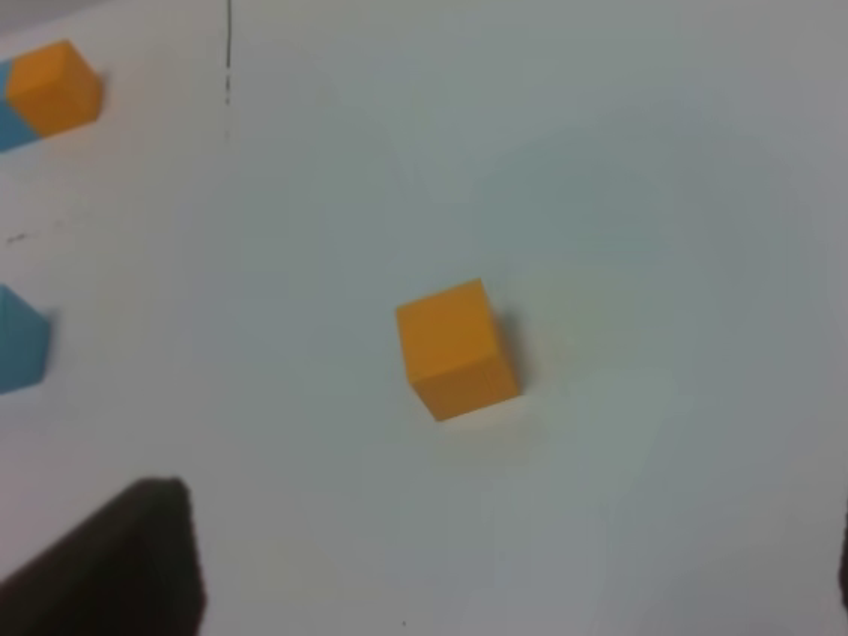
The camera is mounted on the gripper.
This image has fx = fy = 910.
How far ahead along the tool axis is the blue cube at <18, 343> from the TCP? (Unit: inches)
12.8 in forward.

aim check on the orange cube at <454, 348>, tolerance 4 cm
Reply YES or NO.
NO

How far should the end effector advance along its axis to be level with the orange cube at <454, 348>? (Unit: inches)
9.4 in ahead.

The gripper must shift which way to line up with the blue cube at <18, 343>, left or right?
Looks like left.

